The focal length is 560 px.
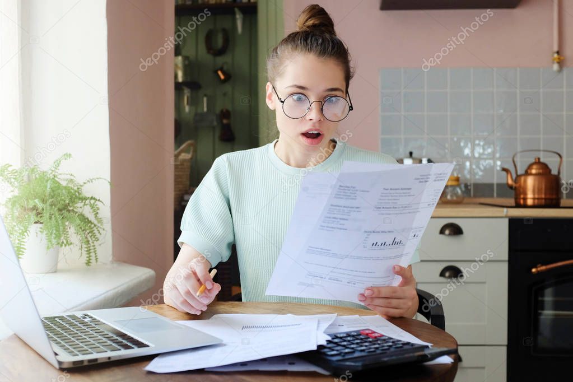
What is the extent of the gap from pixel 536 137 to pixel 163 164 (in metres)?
2.02

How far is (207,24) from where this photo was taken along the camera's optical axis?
4.87 m

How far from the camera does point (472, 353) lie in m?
2.52

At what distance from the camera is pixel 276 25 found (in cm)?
314

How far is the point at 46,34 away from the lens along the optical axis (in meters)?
1.83

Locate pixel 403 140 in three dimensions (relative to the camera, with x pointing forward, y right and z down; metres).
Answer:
(3.12, 0.65, -0.28)

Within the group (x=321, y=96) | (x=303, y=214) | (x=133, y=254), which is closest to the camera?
(x=303, y=214)

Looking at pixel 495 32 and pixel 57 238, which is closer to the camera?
pixel 57 238

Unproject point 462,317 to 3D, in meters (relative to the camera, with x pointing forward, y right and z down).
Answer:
(2.54, 0.80, 0.57)

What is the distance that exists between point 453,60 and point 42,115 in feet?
7.18

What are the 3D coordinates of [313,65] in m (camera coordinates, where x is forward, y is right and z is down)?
(1.36, 0.07, -0.31)

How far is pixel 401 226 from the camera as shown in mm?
936

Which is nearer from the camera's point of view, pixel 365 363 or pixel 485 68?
pixel 365 363

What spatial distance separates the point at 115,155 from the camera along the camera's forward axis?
191cm

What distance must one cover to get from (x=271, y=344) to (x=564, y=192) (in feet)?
8.94

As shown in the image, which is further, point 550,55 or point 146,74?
point 550,55

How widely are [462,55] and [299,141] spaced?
2063 millimetres

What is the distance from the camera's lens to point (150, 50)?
2344 millimetres

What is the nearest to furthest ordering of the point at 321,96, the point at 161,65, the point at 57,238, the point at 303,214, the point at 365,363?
the point at 365,363, the point at 303,214, the point at 321,96, the point at 57,238, the point at 161,65

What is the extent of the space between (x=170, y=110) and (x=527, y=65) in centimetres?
195

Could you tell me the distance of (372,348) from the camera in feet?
2.47

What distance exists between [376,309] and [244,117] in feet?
13.0

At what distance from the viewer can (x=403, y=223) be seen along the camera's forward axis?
3.06ft
